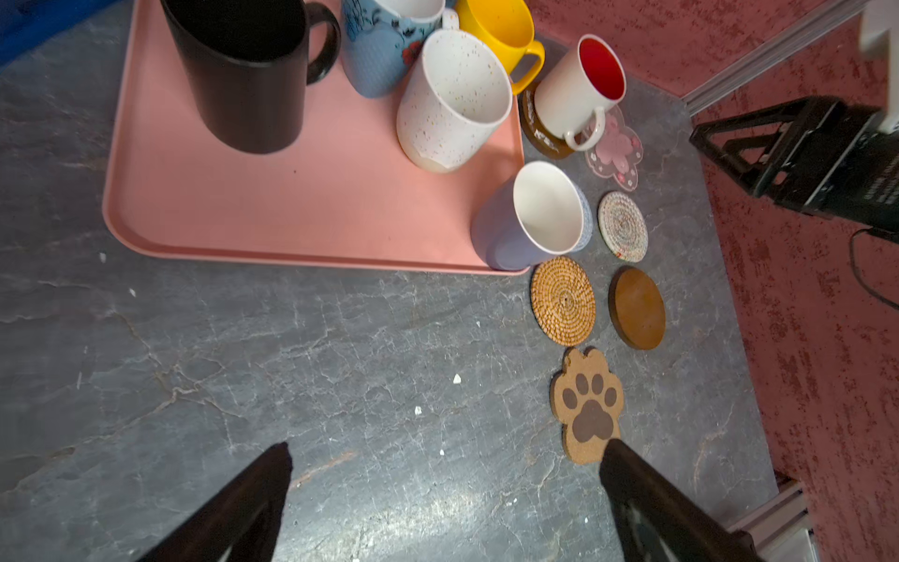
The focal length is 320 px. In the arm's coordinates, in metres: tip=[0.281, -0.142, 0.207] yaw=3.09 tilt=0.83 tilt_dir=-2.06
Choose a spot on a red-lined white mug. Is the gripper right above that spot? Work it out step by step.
Red-lined white mug: at (582, 88)
Spot straight below the gripper: (341, 403)
Error right in the picture ≈ 0.234 m
Error up in the picture ≈ 0.324 m
Picture right, in the arm's axes = (cos(yaw), sin(yaw)) = (cos(3.09), sin(3.09)) = (-0.999, 0.052)
Picture up, in the arm's axes = (-sin(yaw), cos(yaw)) = (-0.052, -0.999)
Move = error right × picture right + error up × picture up = 0.234 × (-0.999, 0.052) + 0.324 × (-0.052, -0.999) = (-0.251, -0.312) m
Target = tip + move = (0.281, -0.142) + (-0.251, -0.312) = (0.030, -0.454) m
Length of the move = √((-0.251)² + (-0.312)²) = 0.400 m
Lined up (within 0.02 m)? 0.400 ≥ 0.02, so no
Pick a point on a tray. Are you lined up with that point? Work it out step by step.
Tray: at (332, 202)
Spot straight below the gripper: (341, 403)
Error right in the picture ≈ -0.022 m
Error up in the picture ≈ 0.168 m
Picture right, in the arm's axes = (cos(yaw), sin(yaw)) = (cos(3.09), sin(3.09)) = (-0.999, 0.052)
Picture up, in the arm's axes = (-sin(yaw), cos(yaw)) = (-0.052, -0.999)
Move = error right × picture right + error up × picture up = -0.022 × (-0.999, 0.052) + 0.168 × (-0.052, -0.999) = (0.013, -0.169) m
Target = tip + move = (0.281, -0.142) + (0.013, -0.169) = (0.294, -0.311) m
Length of the move = √(0.013² + (-0.169)²) = 0.169 m
Lined up (within 0.02 m)? 0.169 ≥ 0.02, so no
